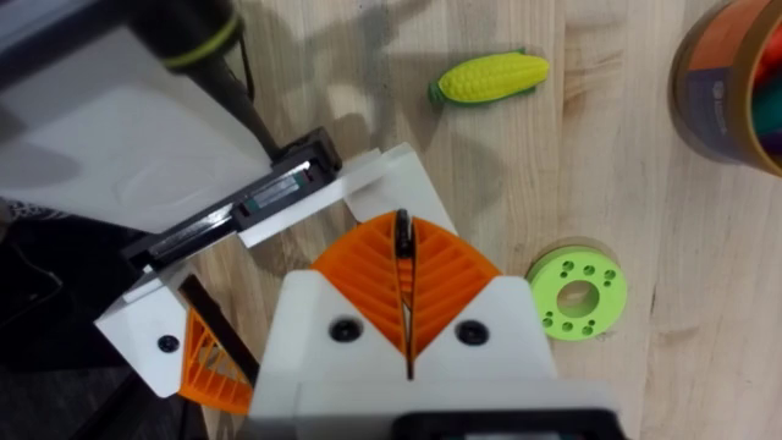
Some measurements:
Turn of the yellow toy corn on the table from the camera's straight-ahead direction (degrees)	71
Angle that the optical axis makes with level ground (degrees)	71
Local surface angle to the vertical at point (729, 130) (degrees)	3
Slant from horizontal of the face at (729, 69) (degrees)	86
